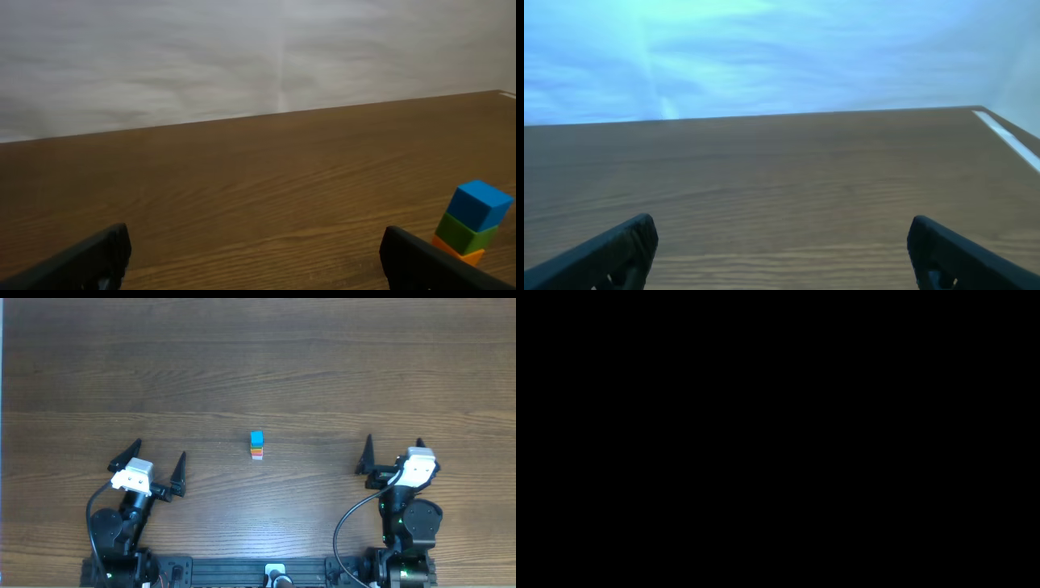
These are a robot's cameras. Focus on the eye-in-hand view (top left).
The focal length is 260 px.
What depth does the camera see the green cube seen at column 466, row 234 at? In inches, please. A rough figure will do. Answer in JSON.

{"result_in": 9}

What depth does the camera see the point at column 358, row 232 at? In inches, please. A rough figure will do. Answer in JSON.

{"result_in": 13}

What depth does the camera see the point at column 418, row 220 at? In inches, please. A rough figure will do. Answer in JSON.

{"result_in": 14}

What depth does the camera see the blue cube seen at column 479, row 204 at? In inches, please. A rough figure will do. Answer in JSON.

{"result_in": 9}

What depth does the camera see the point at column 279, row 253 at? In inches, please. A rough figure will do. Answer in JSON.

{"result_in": 12}

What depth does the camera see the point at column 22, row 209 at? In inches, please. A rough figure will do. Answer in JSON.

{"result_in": 15}

